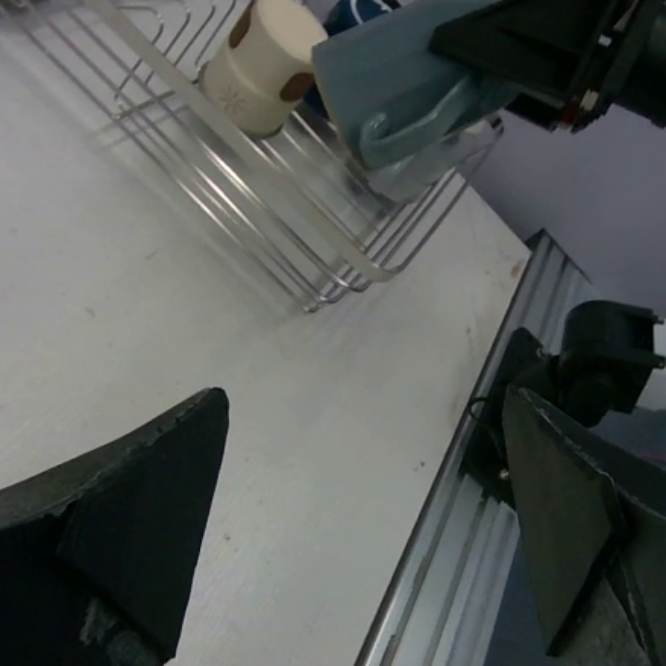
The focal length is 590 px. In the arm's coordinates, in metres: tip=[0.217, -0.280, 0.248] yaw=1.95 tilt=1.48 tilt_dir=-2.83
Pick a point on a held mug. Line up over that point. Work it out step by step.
Held mug: pixel (399, 90)
Where the gripper would land: (105, 592)
Offset right in the image ~ 0.044 m
Offset up in the image ~ 0.231 m
Image right, in the arm's axes = (cos(yaw), sin(yaw)) = (cos(1.95), sin(1.95)) = (-0.370, 0.929)
Image up, in the arm's axes = (-sin(yaw), cos(yaw)) = (-0.929, -0.370)
Move = offset right * image right + offset up * image up = 0.044 * (-0.370, 0.929) + 0.231 * (-0.929, -0.370) = (-0.231, -0.045) m
Target = tip + move = (0.217, -0.280) + (-0.231, -0.045) = (-0.014, -0.325) m
Distance to move = sqrt((-0.231)**2 + (-0.045)**2) = 0.235 m
Lined up before the move (within 0.02 m)? 0.235 >= 0.02, so no
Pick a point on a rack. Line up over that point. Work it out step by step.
Rack: pixel (245, 219)
Where the gripper would land: (105, 592)
Offset right in the image ~ 0.031 m
Offset up in the image ~ 0.280 m
Image right, in the arm's axes = (cos(yaw), sin(yaw)) = (cos(1.95), sin(1.95)) = (-0.370, 0.929)
Image up, in the arm's axes = (-sin(yaw), cos(yaw)) = (-0.929, -0.370)
Move = offset right * image right + offset up * image up = 0.031 * (-0.370, 0.929) + 0.280 * (-0.929, -0.370) = (-0.272, -0.075) m
Target = tip + move = (0.217, -0.280) + (-0.272, -0.075) = (-0.055, -0.355) m
Distance to move = sqrt((-0.272)**2 + (-0.075)**2) = 0.282 m
Lined up before the move (within 0.02 m)? 0.282 >= 0.02, so no
